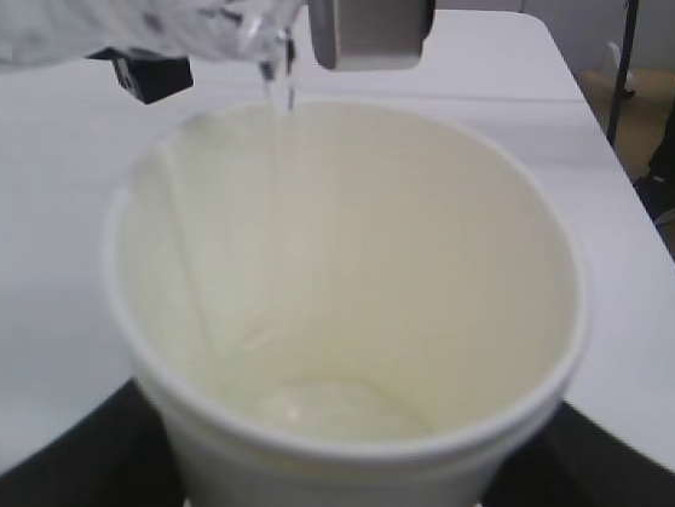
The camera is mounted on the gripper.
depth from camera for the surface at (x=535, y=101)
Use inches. 15.4 in
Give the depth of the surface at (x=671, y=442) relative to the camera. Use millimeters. 210 mm
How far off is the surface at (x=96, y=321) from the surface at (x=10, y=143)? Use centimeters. 16.5 cm
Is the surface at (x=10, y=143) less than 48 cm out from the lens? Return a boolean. true
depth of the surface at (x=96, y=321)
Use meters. 0.245 m
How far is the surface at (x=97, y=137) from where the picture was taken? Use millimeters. 352 mm
